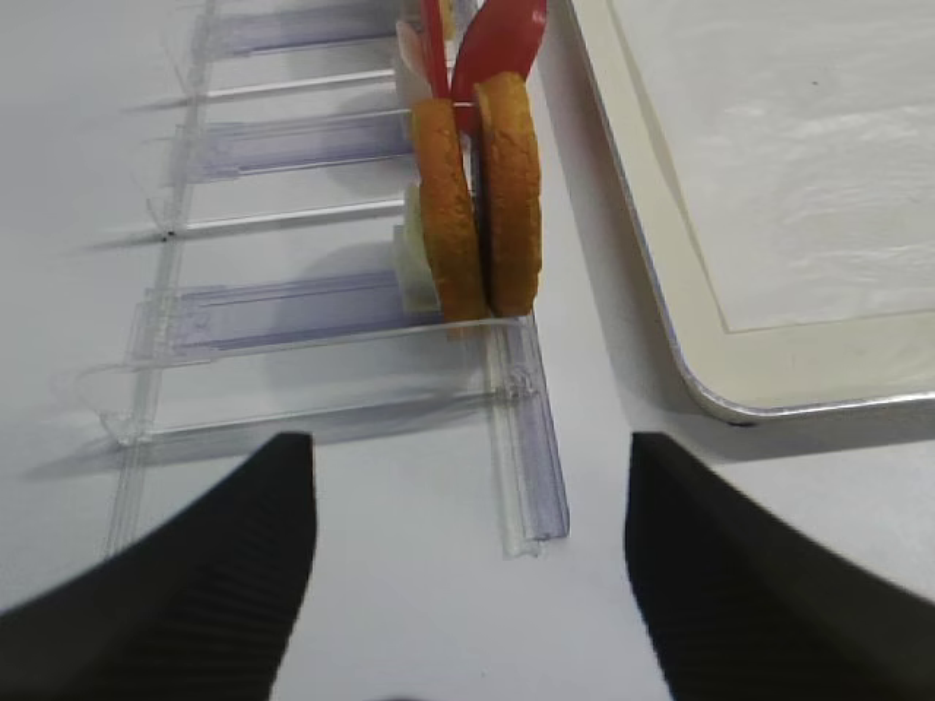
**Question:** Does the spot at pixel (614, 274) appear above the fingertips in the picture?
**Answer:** Yes.

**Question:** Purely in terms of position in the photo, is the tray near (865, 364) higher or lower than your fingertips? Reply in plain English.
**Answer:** In the photo, the tray near (865, 364) appears higher than the fingertips.

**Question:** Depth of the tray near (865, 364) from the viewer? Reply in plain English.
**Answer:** Estimated at 0.31 metres.

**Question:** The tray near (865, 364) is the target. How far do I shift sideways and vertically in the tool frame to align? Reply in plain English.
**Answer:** Move 0.17 metres right and 0.06 metres down.

